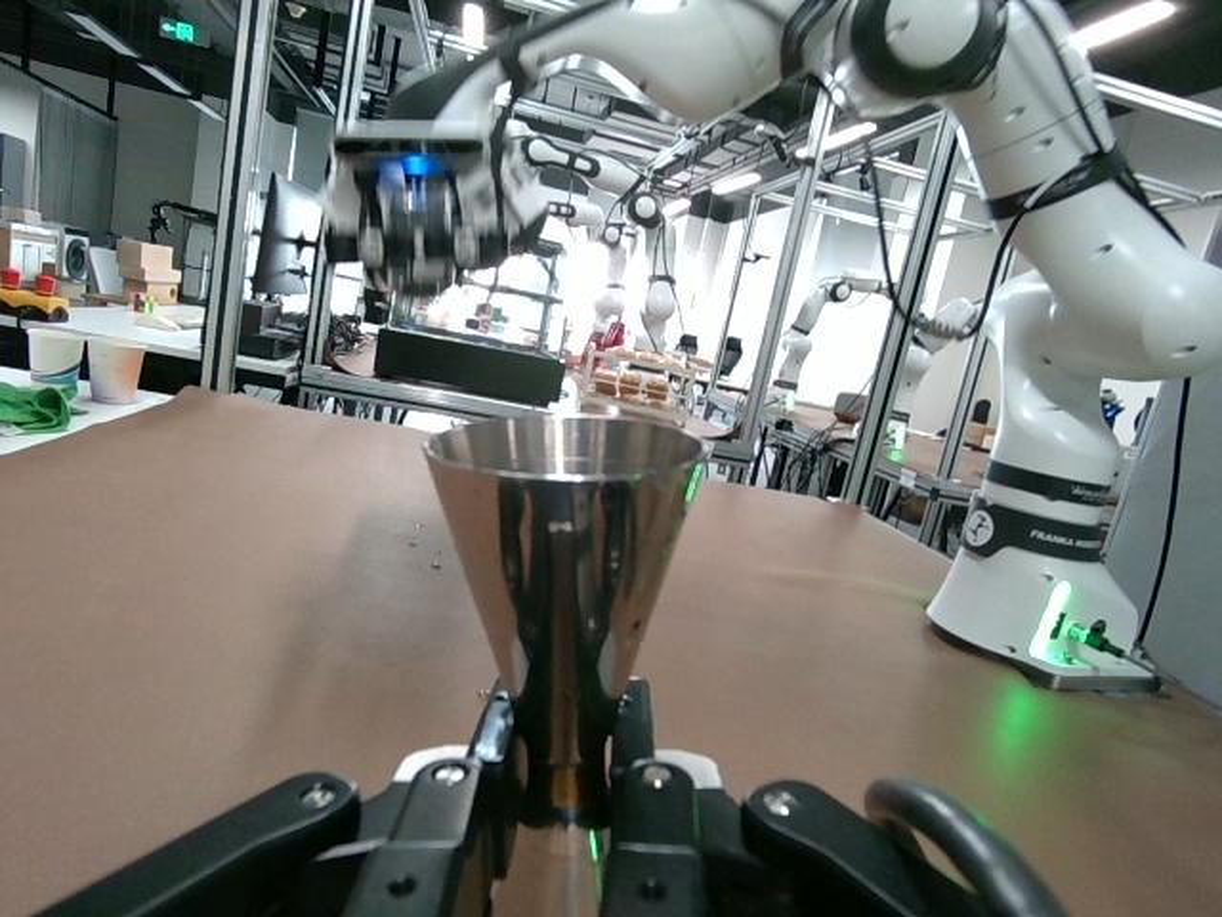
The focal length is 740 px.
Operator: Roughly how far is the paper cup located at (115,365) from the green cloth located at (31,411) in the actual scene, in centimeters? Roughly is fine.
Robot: 20
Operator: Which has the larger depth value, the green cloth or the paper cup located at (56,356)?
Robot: paper cup
